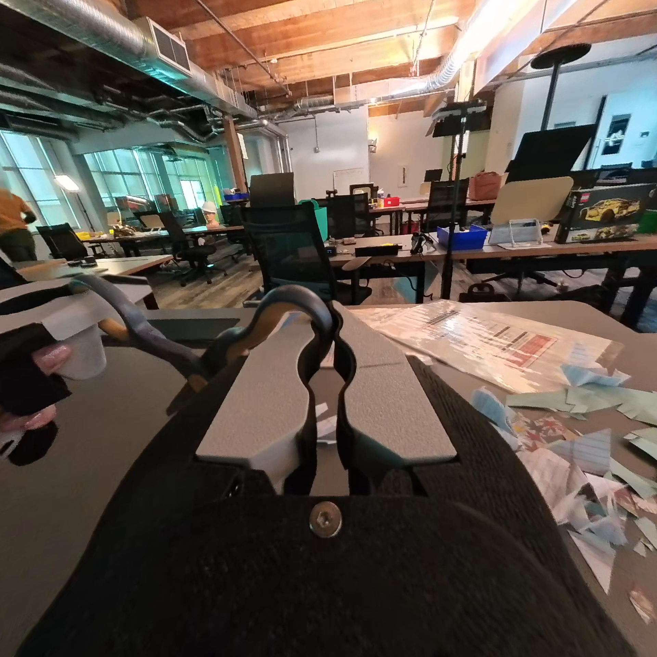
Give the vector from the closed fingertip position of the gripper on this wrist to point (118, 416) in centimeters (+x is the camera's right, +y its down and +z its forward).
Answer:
(-27.6, 12.9, 21.1)

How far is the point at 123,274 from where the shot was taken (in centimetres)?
209.5

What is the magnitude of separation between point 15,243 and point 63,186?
2.546m

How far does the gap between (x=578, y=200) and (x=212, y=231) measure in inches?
167.19

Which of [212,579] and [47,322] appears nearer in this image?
[212,579]

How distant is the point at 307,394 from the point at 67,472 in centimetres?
36.7

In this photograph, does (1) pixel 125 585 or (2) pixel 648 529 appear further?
(2) pixel 648 529

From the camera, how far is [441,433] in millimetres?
70

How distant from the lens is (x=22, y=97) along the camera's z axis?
4.506 m

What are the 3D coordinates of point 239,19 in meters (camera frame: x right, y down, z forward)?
(-1.188, -4.116, 3.674)

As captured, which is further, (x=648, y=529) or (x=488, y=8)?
(x=488, y=8)

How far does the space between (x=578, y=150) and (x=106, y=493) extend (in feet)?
6.547

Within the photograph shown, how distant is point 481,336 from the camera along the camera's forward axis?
1.490 ft

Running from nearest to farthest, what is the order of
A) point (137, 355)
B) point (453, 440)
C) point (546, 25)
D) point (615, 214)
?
point (453, 440) → point (137, 355) → point (615, 214) → point (546, 25)

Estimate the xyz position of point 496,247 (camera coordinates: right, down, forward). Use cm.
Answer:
(96.2, -46.5, 158.3)

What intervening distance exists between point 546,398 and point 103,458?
50.4 centimetres

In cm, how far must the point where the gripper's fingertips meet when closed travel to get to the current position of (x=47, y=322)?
16.0

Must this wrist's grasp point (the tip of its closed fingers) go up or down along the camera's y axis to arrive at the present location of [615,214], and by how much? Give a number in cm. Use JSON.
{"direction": "up", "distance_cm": 58.7}

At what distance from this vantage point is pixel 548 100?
8.177 feet

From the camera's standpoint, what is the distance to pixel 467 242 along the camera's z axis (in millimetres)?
1574

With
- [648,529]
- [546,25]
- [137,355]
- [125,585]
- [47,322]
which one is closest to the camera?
[125,585]

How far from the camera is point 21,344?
5.81 inches

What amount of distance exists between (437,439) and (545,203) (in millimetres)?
1956

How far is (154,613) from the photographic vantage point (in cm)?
4.0

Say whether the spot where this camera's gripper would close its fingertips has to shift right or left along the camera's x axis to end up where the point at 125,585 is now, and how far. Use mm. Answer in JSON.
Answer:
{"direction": "left", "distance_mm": 31}

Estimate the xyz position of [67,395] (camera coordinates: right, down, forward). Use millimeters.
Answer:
(-166, 43, 176)

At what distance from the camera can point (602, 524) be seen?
7.63 inches
